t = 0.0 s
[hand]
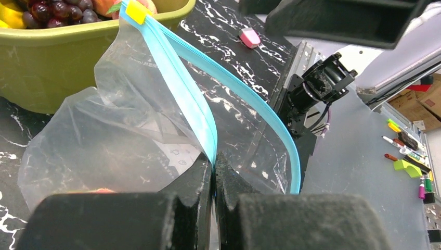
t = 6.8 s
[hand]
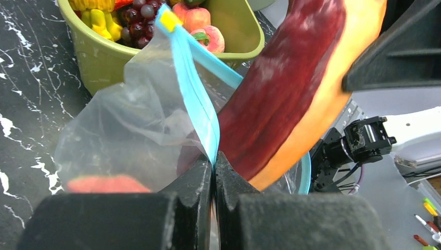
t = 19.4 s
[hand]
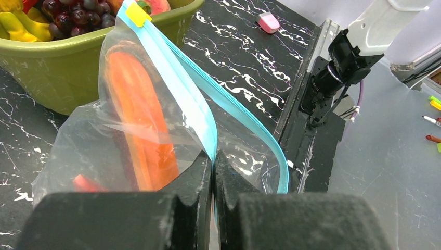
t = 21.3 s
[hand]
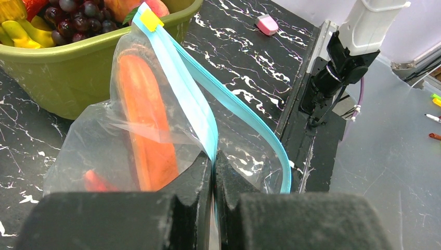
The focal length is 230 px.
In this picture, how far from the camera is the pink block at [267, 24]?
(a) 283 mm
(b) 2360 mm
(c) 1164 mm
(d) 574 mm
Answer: d
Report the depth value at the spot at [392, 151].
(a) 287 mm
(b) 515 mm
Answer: b
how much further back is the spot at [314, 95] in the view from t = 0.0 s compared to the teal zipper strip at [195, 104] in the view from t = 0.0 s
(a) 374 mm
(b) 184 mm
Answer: a
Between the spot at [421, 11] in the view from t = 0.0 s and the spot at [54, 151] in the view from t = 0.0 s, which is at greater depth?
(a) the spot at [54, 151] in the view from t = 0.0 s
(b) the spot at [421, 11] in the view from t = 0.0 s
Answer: a
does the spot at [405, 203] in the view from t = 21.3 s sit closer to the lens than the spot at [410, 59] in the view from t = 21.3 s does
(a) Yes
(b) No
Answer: a
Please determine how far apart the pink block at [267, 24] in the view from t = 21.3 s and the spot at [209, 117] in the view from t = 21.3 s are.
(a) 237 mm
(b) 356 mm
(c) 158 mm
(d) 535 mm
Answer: d
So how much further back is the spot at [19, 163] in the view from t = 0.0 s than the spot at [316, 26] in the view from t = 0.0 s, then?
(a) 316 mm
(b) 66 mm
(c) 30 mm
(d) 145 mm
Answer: d
